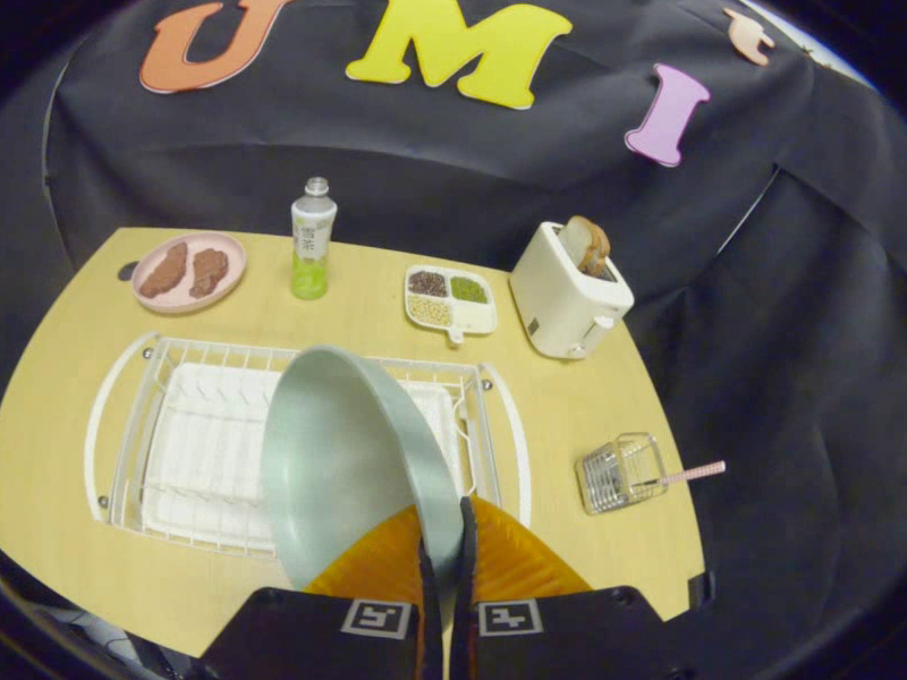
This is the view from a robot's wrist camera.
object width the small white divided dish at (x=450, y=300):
16.3 centimetres
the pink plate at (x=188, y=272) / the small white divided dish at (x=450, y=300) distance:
47.1 centimetres
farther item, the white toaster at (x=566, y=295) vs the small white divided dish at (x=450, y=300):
the small white divided dish
